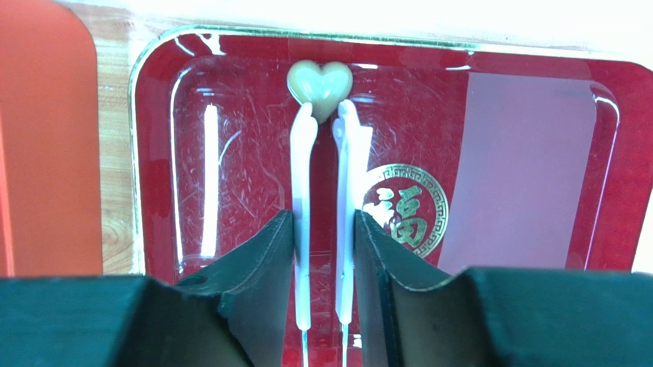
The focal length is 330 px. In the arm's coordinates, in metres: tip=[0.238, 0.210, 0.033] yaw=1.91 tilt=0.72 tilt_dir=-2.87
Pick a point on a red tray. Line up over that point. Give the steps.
Red tray: at (511, 156)
Going straight down, the gripper lands at: (319, 212)
Gap right in the picture ≈ 0.098 m
Gap up in the picture ≈ 0.026 m
Picture right, in the arm's axes = (cos(yaw), sin(yaw)) = (cos(1.91), sin(1.91)) = (-0.333, 0.943)
Picture up, in the arm's axes = (-sin(yaw), cos(yaw)) = (-0.943, -0.333)
Move = gap right * picture right + gap up * picture up = 0.098 * (-0.333, 0.943) + 0.026 * (-0.943, -0.333) = (-0.057, 0.084) m
New position = tip + move = (0.238, 0.210) + (-0.057, 0.084) = (0.181, 0.294) m
Distance to move = sqrt((-0.057)^2 + 0.084^2) = 0.102 m
Already lined up (within 0.02 m)? 0.102 >= 0.02, so no
